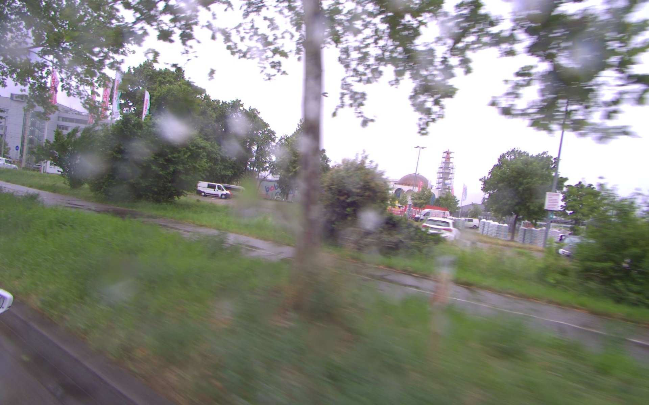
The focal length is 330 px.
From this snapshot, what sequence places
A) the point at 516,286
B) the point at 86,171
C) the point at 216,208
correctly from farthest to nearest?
the point at 86,171 → the point at 216,208 → the point at 516,286

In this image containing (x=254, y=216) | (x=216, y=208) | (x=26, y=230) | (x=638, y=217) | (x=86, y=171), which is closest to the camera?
(x=26, y=230)

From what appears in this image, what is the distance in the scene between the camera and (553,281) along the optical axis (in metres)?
8.43

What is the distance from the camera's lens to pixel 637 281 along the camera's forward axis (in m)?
8.03

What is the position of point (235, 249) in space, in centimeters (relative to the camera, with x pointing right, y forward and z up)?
(-179, 660, -73)

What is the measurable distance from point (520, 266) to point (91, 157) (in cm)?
2636

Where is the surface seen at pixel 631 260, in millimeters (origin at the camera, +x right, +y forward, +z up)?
(7127, 7781, -1103)

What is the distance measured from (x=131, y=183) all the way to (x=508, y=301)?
18.4 metres

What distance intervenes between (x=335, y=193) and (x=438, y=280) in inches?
198

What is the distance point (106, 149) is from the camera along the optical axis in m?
17.9

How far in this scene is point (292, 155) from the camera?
22355 millimetres

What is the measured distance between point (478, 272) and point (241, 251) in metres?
6.65

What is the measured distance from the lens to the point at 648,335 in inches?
233

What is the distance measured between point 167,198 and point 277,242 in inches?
438

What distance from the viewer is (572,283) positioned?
8.53 meters

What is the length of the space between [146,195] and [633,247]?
20284 millimetres

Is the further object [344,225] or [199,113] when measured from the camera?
[344,225]

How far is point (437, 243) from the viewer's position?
11.9m

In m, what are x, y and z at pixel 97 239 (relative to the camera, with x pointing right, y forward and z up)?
(-3.82, 5.58, -0.45)

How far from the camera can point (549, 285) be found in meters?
8.63

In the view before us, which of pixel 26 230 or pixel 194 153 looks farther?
pixel 194 153

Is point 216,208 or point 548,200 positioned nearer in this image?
point 216,208

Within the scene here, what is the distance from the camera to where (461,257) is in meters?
10.4
